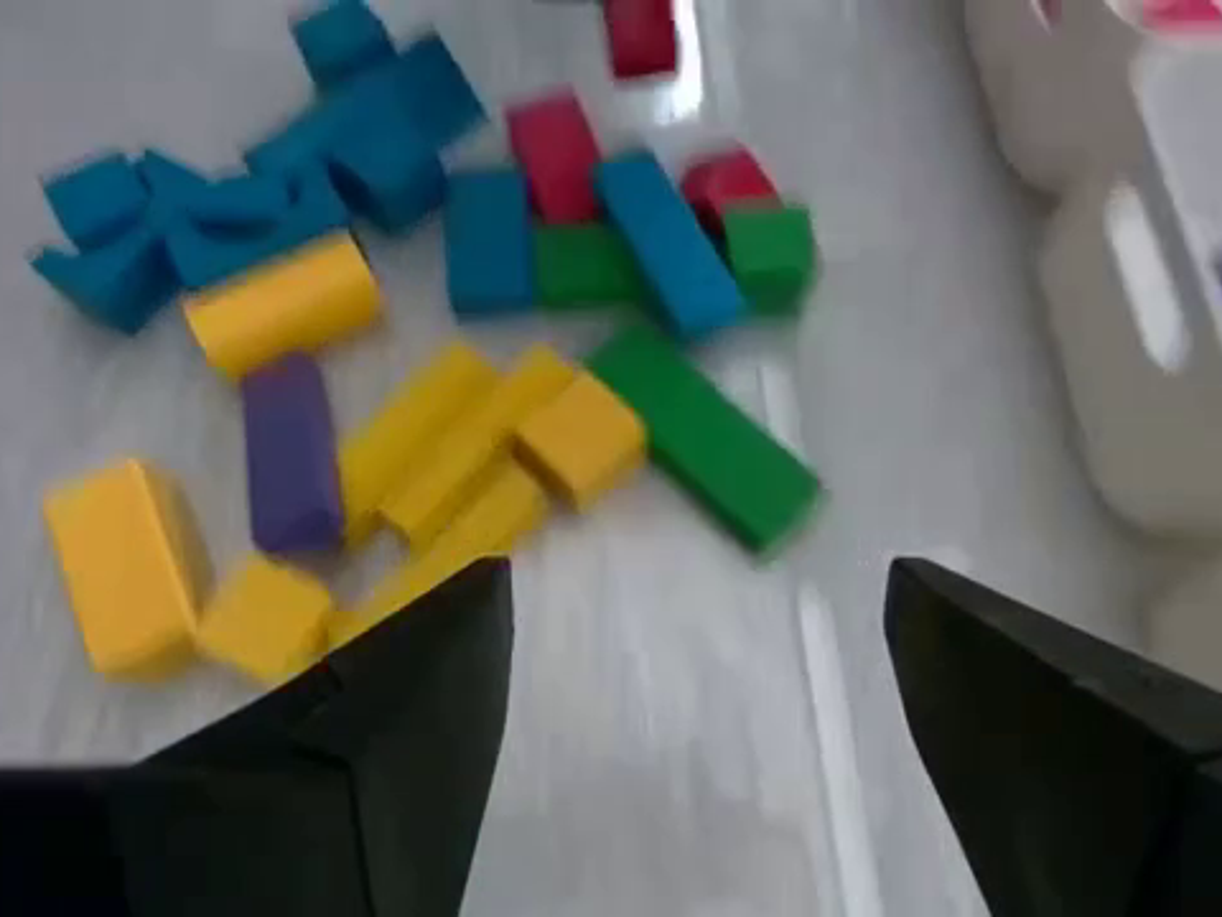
(1) How wide do my fingers need to spread to hold the yellow bar block near [299, 301]? Reply in plain English.
Solution: Around 3.0 cm, I'd say.
(2) How wide do my fingers need to spread to hold the blue bar block near [691, 278]? Reply in plain English.
Solution: Around 2.4 cm, I'd say.
(3) How wide do my fingers need to spread to hold the green bar near [719, 454]? Reply in plain English.
Solution: Around 3.1 cm, I'd say.
